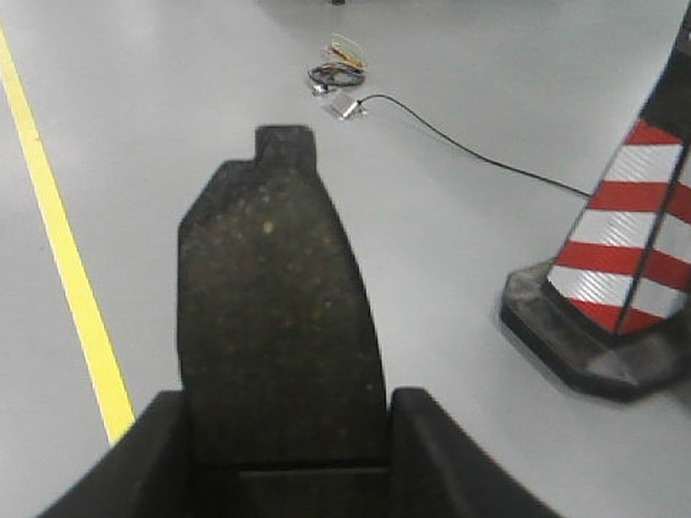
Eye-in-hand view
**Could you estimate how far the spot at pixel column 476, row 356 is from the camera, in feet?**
Somewhere near 5.0 ft.

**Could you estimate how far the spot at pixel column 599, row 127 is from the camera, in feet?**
Somewhere near 7.7 ft.

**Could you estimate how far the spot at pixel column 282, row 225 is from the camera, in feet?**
Somewhere near 0.4 ft.

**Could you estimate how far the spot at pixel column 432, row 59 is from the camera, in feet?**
Somewhere near 8.9 ft.

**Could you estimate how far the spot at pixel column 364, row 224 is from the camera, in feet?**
Somewhere near 6.1 ft.

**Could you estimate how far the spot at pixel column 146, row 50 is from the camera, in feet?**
Somewhere near 8.5 ft.

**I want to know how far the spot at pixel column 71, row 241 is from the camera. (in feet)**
Close to 5.6 ft.

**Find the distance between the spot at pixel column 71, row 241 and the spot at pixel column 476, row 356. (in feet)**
roughly 3.3 ft

